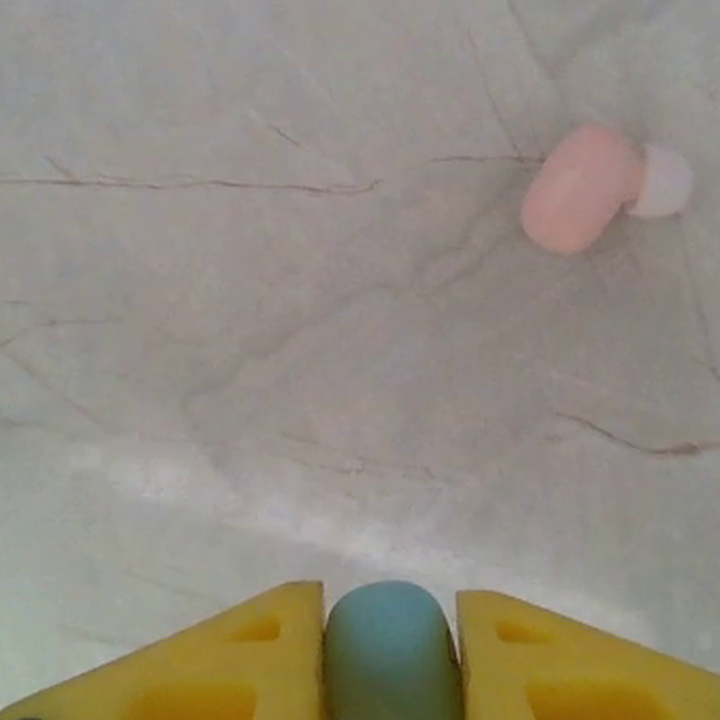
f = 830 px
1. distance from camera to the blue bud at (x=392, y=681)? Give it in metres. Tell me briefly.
The blue bud at (x=392, y=681) is at a depth of 0.082m.
